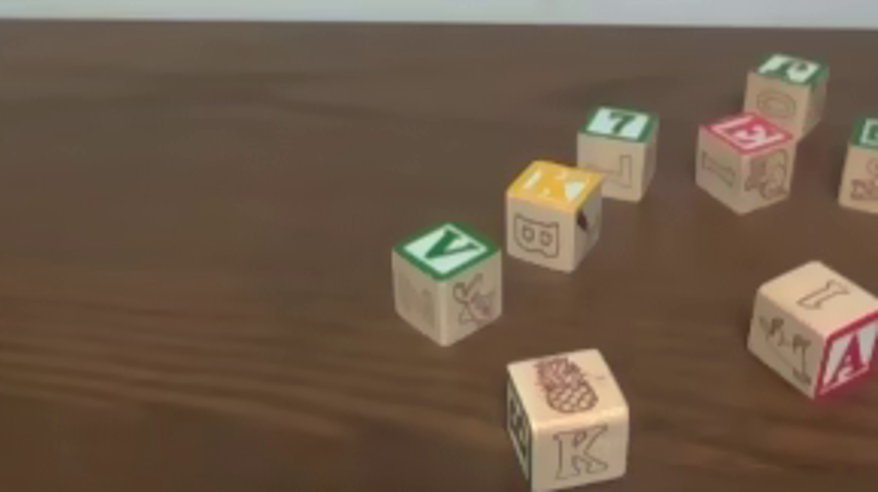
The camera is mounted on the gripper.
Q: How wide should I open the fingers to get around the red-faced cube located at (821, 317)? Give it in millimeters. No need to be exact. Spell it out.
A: Forty-five millimetres
